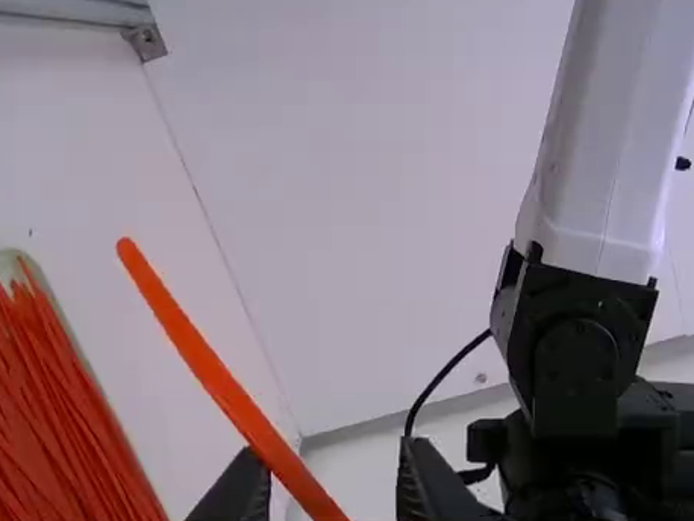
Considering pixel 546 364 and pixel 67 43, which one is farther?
pixel 67 43

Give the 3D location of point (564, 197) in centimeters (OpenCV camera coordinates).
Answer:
(9.4, -2.7, 25.8)

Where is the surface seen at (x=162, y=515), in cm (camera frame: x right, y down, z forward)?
(-15.7, 21.8, 50.3)

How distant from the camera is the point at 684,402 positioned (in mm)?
284

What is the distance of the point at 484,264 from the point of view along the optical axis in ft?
2.780

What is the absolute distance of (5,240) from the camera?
0.427 meters

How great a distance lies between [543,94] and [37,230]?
2.014ft

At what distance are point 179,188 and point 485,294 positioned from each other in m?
0.452

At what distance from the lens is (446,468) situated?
0.266ft

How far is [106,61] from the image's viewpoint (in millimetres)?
670

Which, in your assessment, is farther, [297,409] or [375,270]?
[297,409]

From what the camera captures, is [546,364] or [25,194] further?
[25,194]

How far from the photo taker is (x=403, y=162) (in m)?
0.802

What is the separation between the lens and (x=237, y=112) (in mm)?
786

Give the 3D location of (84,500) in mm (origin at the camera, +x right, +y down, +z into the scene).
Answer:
(-188, 172, 419)

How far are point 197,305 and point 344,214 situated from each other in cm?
24.0

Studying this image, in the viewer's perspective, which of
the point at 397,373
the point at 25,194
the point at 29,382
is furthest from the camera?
the point at 397,373

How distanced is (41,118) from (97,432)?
27.6cm

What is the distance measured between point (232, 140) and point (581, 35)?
603 mm

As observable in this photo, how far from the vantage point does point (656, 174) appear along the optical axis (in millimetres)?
251

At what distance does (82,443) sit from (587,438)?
34.9cm

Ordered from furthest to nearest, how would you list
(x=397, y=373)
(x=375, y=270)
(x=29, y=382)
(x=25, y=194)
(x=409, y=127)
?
(x=397, y=373)
(x=375, y=270)
(x=409, y=127)
(x=25, y=194)
(x=29, y=382)

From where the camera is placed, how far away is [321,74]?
2.520ft
